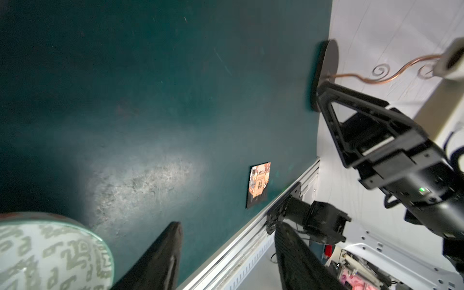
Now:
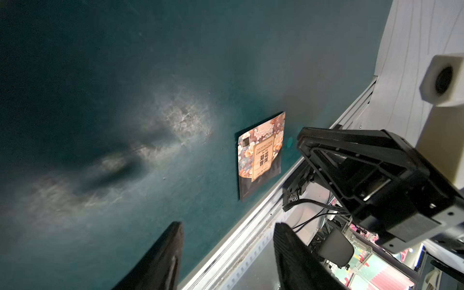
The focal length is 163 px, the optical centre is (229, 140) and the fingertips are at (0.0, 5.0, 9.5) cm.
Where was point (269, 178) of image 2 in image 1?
[261, 200]
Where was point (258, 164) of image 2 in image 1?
[257, 187]
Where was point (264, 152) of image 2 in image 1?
[260, 181]
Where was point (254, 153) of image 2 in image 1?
[256, 179]
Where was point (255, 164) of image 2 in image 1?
[255, 186]
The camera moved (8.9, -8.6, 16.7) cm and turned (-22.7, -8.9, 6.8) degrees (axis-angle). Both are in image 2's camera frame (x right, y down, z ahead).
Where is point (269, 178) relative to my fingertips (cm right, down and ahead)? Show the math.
In image 1: (261, 200)
Lens distortion: small
With the camera's turn undone = (261, 200) rotated by (22.7, 8.9, -6.8) degrees = (289, 128)
Parallax in y = 128 - 178 = -50 px
Pixels from centre = 128 - 140 = -12 px
Depth = (focal length * move down - pixels from centre * move ahead) / parallax = (163 * (-8.6) - (-12) * 16.7) / (-50) = (-1401.8 - (-200.4)) / (-50) = -1201.4 / (-50) = 24.0 cm
Right of the camera ≈ 6.0 cm
Down from the camera ≈ 5.3 cm
From the fingertips = (right, down, depth) - fingertips = (6.0, 5.3, 24.0) - (0.0, 5.0, 9.5) = (6.0, 0.3, 14.5) cm
If I closed now, would that point be between the fingertips? no
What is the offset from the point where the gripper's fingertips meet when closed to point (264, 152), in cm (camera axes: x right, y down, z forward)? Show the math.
In image 1: (260, 181)
Lens distortion: small, but non-square pixels can throw off triangulation
Depth ≈ 19.4 cm
Right of the camera = (x - centre x) * depth / focal length = (264 - 229) * 19.4 / 163 = 4.2 cm
Down from the camera = (y - centre y) * depth / focal length = (152 - 140) * 19.4 / 163 = 1.4 cm
From the fingertips = (right, down, depth) - fingertips = (4.2, 1.4, 19.4) - (0.0, 5.0, 9.5) = (4.2, -3.6, 9.9) cm
If I closed now, would that point be between the fingertips? no
